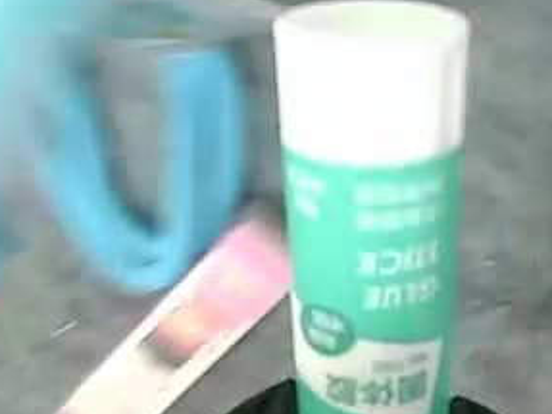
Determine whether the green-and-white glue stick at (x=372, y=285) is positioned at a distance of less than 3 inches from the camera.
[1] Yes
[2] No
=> [2]
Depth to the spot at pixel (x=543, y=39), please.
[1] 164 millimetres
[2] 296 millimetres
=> [1]
